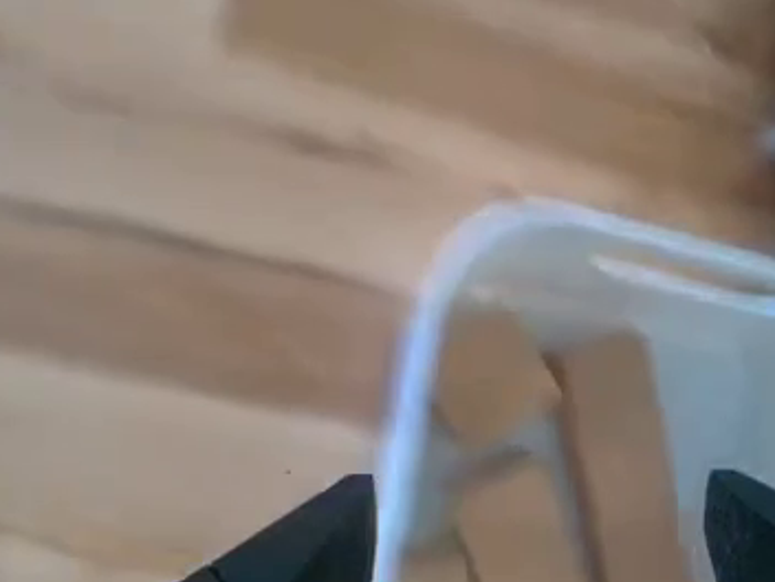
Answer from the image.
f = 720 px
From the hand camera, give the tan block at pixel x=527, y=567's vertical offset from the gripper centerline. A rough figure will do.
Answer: 83 millimetres down.
